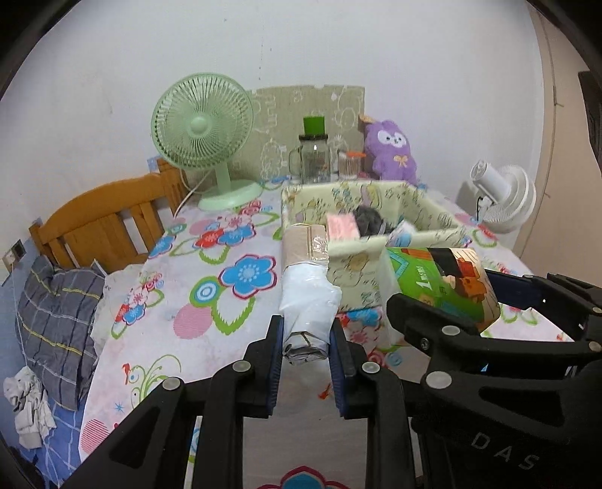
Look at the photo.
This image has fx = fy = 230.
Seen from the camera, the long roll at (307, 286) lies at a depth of 13 cm.
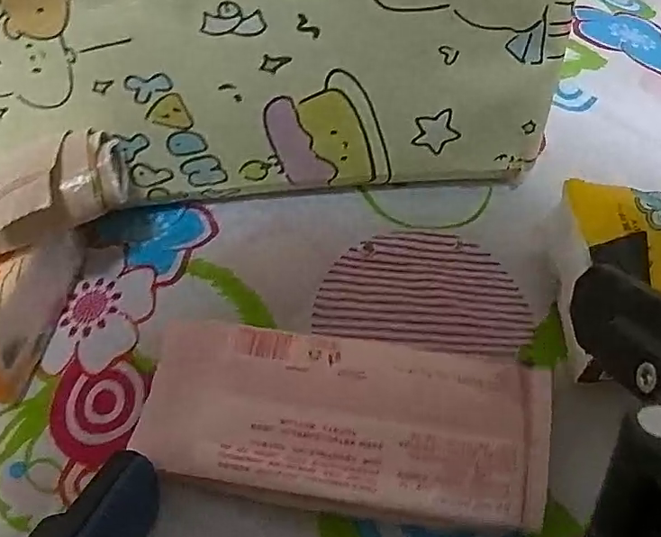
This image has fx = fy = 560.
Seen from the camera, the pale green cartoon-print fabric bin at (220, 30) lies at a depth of 13 cm.
